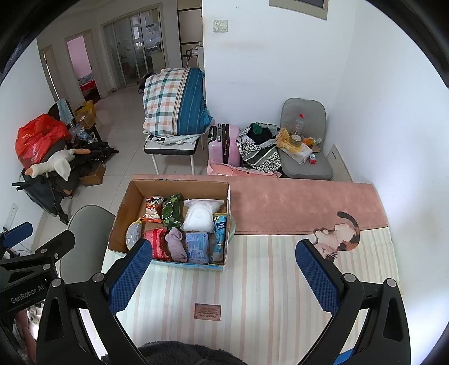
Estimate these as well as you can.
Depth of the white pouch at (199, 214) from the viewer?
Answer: Approximately 52.7 centimetres.
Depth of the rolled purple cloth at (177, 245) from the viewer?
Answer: Approximately 48.8 centimetres.
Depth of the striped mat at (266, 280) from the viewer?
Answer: Approximately 46.5 centimetres.
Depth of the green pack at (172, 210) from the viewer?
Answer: Approximately 54.4 centimetres.
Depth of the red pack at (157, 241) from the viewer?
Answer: Approximately 49.1 centimetres.
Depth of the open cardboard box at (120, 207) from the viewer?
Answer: Approximately 48.9 centimetres.
